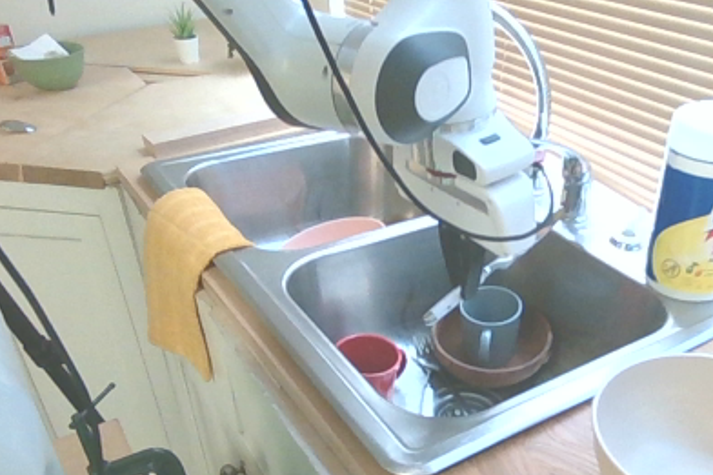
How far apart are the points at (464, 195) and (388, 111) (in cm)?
16.7
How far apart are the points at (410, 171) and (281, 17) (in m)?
0.230
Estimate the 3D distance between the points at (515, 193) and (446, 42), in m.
0.151
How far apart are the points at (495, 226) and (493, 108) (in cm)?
11.0
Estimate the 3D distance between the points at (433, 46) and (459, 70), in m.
0.033
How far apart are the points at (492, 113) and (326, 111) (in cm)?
16.1
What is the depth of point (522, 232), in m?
0.679
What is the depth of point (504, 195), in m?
0.655
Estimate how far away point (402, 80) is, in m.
0.548
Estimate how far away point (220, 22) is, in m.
0.552
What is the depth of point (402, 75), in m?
0.547
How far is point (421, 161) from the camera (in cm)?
69.1
